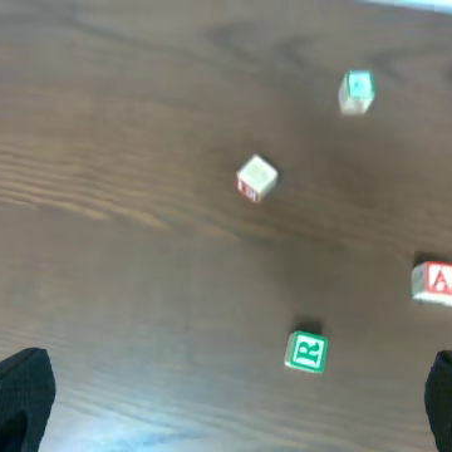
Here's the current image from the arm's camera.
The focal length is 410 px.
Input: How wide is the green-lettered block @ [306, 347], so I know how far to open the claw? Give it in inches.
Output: 1.3 inches
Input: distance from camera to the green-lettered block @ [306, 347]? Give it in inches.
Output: 13.9 inches
